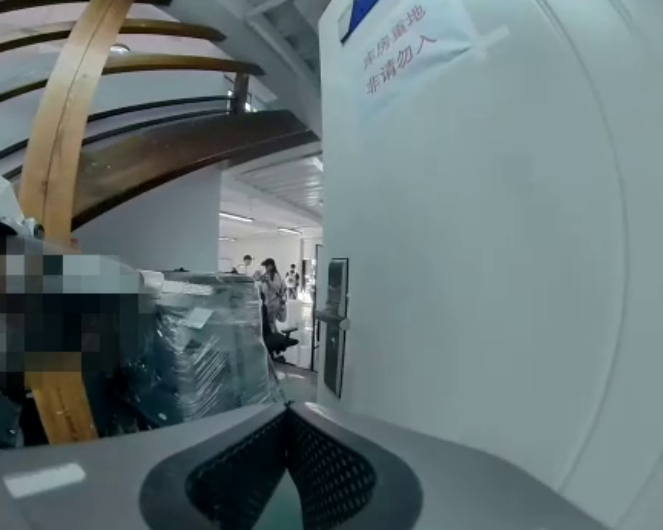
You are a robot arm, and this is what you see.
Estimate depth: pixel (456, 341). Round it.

29 cm

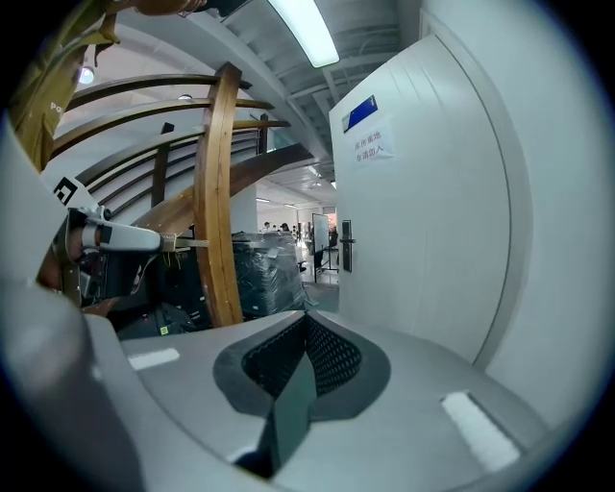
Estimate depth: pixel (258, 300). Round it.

128 cm

